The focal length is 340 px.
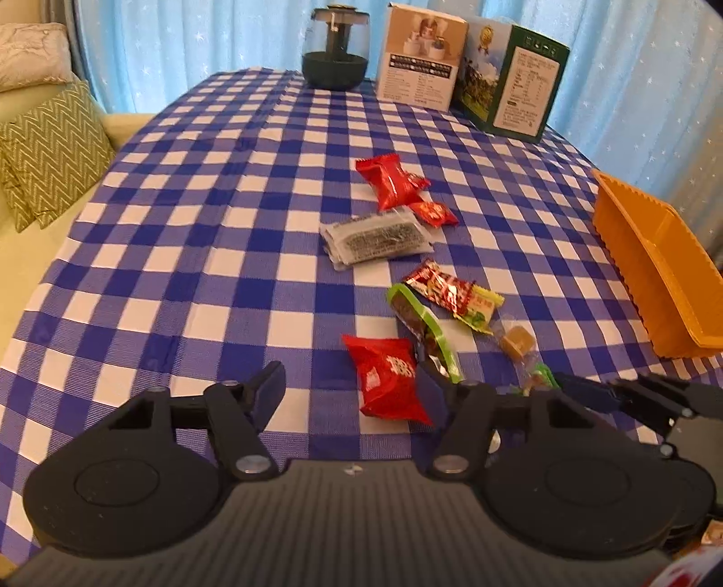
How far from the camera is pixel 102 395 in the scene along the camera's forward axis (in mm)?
159

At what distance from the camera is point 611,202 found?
304 millimetres

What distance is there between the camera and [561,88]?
679mm

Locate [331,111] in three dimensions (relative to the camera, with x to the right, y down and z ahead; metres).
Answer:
(-0.029, -0.264, 0.463)

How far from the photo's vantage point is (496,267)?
0.911 feet

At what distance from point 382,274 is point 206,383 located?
14.8 cm

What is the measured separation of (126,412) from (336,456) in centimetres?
12.1

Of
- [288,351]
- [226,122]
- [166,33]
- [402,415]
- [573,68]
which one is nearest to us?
[402,415]

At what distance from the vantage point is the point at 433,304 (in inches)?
9.49

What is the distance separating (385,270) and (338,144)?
20.6 centimetres

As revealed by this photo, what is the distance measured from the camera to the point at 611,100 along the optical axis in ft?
1.983

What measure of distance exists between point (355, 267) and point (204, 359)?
130 millimetres

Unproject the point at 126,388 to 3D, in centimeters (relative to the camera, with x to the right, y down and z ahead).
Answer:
(-13.8, 6.3, 16.6)

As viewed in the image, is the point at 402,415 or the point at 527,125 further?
the point at 527,125

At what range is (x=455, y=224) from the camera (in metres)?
0.307

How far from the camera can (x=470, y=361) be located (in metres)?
0.212

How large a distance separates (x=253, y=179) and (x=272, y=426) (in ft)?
0.797

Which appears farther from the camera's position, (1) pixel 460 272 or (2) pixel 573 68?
(2) pixel 573 68

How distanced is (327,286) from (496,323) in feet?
0.425

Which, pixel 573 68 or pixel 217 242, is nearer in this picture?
pixel 217 242

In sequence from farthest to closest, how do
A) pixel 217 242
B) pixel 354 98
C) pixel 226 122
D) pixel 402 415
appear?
pixel 354 98 > pixel 226 122 > pixel 217 242 > pixel 402 415

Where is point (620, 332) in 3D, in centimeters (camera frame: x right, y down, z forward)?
(25.8, 4.6, 24.4)

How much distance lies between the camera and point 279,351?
201 millimetres
